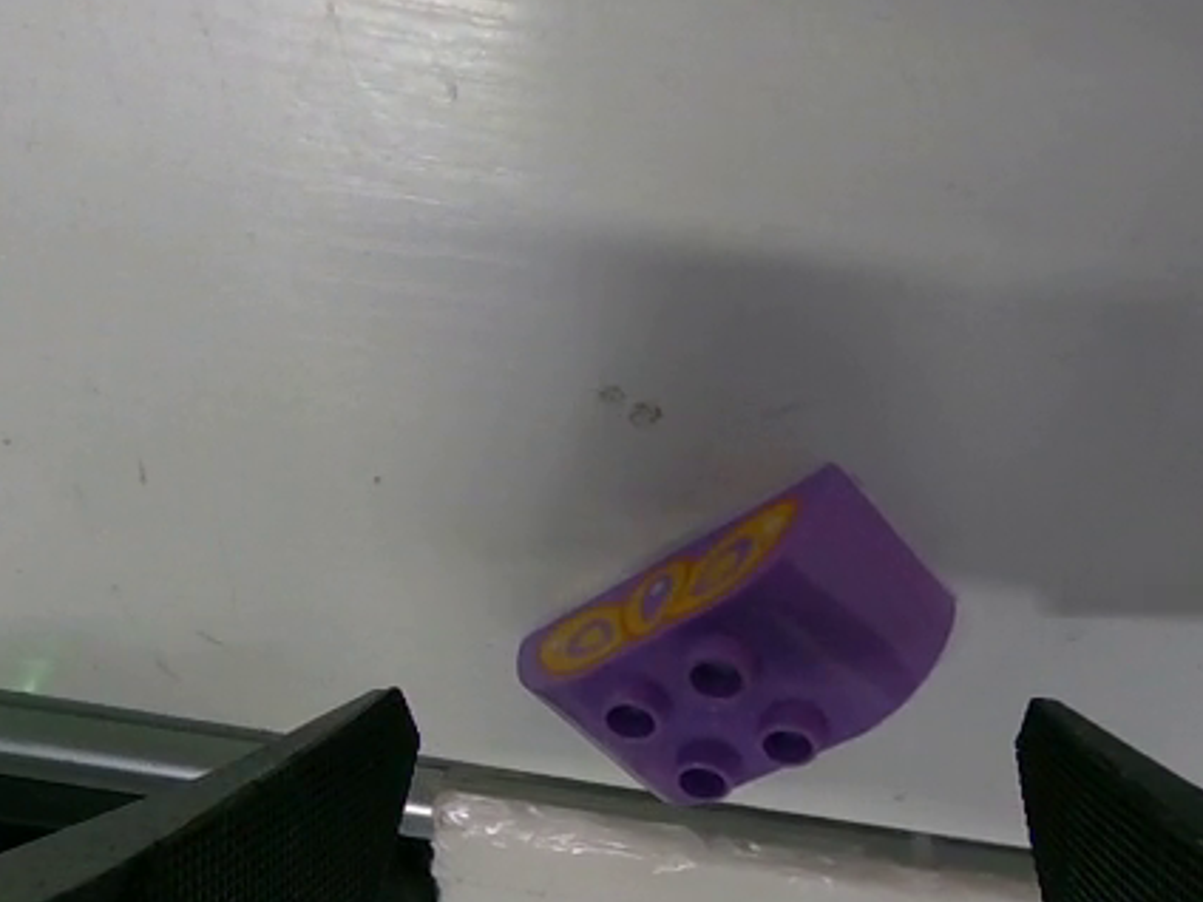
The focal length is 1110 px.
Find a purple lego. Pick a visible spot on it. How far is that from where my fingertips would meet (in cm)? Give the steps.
Where the fingertips would meet: at (709, 712), depth ≈ 14.9 cm
Purple lego: at (767, 642), depth ≈ 15.2 cm
Forward = object depth - fingertip depth = 15.2 - 14.9 = 0.3 cm
Right of the fingertips ≈ 0.8 cm
Down from the fingertips ≈ -0.9 cm
Total distance = sqrt(forward^2 + right^2 + down^2) = sqrt(0.3^2 + 0.8^2 + (-0.9)^2) = 1.2 cm
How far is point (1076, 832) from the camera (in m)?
0.122
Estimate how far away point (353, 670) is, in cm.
19.5
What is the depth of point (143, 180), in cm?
13.8
